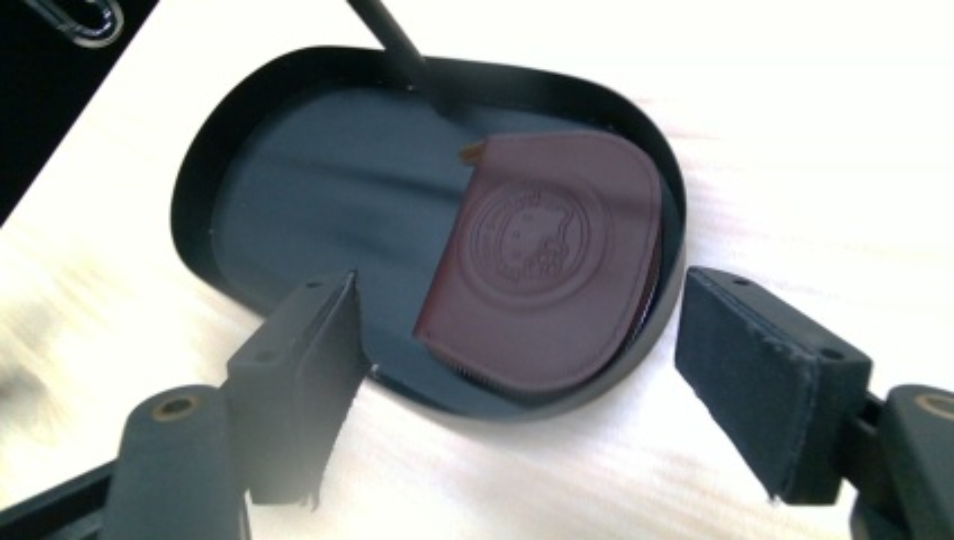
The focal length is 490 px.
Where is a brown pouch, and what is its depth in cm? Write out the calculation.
Pixel: (532, 316)
Edge pixels: (512, 389), (582, 131)
Size in pixels = √((582 − 512)² + (389 − 131)²) = 267 px
Real size ≈ 10.5 cm
Depth = focal length × real size ÷ size in pixels = 490 × 10.5 ÷ 267 = 19.3 cm
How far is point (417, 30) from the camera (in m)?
0.306
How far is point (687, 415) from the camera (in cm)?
17.5
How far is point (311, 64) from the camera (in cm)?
30.2
